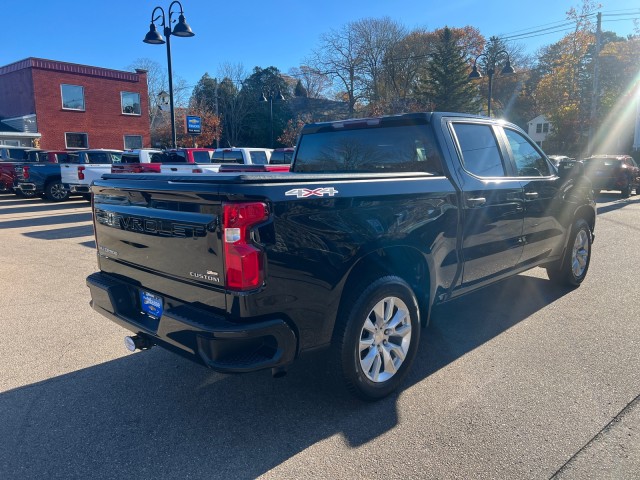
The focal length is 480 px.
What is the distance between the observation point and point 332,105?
5200 centimetres

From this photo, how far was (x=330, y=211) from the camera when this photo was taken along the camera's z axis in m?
2.94

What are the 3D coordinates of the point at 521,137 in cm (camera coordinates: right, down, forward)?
(213, -108, 510)

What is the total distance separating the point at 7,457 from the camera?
109 inches

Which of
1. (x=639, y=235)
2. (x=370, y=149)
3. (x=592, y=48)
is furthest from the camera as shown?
(x=592, y=48)

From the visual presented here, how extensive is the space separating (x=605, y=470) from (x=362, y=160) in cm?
291

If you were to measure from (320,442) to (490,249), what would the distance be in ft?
7.88

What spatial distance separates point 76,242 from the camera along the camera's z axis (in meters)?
9.46

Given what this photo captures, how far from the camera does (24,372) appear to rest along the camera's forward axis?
387cm

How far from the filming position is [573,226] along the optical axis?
577 centimetres

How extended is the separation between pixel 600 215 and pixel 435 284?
11.8 metres

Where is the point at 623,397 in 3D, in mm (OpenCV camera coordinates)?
(2139, 1110, 3402)

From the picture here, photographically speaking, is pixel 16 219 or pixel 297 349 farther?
pixel 16 219

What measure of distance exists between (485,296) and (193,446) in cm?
406

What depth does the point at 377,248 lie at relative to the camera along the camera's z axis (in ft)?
10.7

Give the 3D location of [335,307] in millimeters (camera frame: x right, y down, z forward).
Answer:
(98, 427, 3055)

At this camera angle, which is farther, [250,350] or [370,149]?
[370,149]

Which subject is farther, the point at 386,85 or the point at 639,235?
the point at 386,85

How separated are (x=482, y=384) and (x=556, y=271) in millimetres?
2865

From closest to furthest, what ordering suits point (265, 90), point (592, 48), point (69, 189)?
point (69, 189) → point (592, 48) → point (265, 90)

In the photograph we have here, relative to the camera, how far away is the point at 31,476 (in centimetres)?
261

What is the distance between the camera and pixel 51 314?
17.1 ft

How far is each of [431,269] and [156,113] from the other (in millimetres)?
56553
